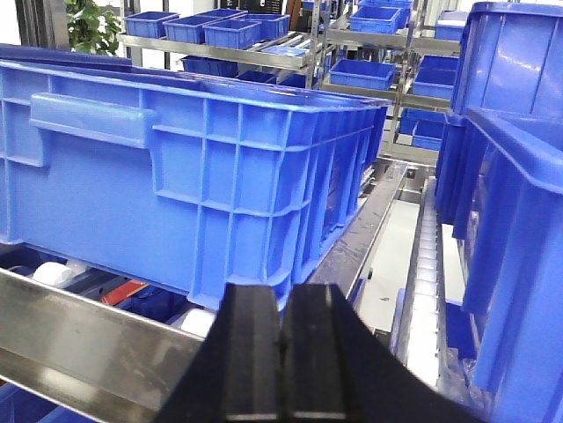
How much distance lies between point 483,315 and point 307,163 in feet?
0.58

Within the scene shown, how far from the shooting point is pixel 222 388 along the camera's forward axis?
7.3 centimetres

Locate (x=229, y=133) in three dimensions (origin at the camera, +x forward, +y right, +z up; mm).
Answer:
(294, -35, 43)

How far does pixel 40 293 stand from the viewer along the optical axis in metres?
0.30

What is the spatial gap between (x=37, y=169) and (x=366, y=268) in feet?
1.05

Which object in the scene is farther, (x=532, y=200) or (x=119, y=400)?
(x=119, y=400)

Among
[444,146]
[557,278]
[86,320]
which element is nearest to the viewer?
[557,278]

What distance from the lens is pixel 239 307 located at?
0.10 meters

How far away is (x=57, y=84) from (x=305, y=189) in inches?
8.06

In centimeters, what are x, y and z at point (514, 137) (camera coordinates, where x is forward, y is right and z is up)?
(27.0, 14.5, 3.7)

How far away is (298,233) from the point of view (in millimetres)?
360

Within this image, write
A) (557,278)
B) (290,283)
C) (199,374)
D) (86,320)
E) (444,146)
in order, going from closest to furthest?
(199,374) → (557,278) → (86,320) → (290,283) → (444,146)

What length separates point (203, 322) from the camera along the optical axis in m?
0.32

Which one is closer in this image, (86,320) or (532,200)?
(532,200)

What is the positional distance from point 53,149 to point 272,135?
18.7cm

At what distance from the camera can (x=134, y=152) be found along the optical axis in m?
0.32

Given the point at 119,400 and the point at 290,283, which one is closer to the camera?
the point at 119,400

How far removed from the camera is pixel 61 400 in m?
0.31

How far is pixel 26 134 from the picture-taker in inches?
13.80

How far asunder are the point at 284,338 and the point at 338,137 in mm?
340

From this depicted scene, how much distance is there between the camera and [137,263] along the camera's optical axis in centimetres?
35.2

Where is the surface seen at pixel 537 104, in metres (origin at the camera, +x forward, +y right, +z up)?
(0.610, 0.360, 0.130)

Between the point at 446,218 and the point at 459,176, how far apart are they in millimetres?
76
